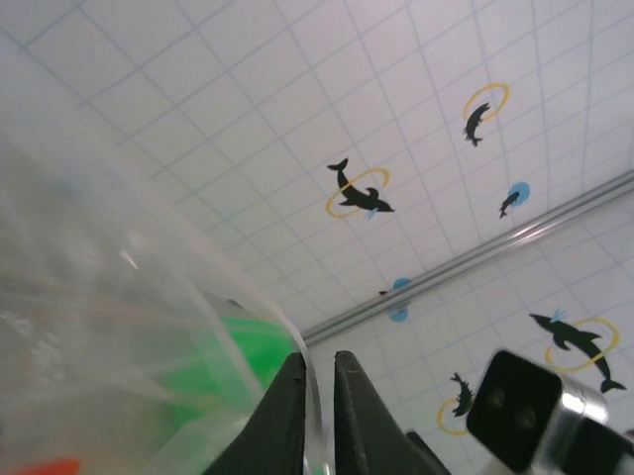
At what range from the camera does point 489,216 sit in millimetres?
826

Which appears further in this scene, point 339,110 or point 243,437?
point 339,110

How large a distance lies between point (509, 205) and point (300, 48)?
56.2cm

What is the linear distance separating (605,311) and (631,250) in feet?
0.47

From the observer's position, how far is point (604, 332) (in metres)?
0.72

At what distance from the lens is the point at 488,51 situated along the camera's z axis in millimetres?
559

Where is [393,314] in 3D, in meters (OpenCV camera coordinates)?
(0.188, 0.180, 0.936)

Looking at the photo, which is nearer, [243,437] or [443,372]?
[243,437]

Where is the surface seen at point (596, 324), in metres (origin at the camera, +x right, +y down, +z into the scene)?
(0.536, 0.161, 0.732)

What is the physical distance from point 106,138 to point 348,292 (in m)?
0.59

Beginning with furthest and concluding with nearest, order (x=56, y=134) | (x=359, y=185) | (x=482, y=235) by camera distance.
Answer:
(x=482, y=235) → (x=359, y=185) → (x=56, y=134)

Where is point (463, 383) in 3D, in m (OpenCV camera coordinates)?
(0.299, 0.293, 0.783)

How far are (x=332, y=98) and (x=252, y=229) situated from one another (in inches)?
10.74

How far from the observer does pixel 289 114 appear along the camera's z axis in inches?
21.99

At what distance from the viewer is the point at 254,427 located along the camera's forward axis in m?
0.07

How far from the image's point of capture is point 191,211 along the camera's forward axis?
2.109 ft

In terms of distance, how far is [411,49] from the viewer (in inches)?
20.88

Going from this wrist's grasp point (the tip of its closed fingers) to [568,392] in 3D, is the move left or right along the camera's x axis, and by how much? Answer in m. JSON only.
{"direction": "right", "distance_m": 0.092}

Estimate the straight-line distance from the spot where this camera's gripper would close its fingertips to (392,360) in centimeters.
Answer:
83.6

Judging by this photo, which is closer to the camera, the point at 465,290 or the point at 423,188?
the point at 423,188

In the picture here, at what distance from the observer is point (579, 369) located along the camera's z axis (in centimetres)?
70.7

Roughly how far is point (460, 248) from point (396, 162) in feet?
1.08

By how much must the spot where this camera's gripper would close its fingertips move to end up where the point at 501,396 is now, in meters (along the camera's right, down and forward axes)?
(0.078, 0.034, 0.069)

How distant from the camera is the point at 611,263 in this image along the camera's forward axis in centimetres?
77.4

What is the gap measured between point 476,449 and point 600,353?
0.29m

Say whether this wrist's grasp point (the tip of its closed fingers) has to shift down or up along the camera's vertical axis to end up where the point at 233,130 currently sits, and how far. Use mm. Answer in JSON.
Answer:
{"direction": "up", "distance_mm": 190}

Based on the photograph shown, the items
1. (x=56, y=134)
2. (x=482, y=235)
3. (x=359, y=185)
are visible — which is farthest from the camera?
(x=482, y=235)
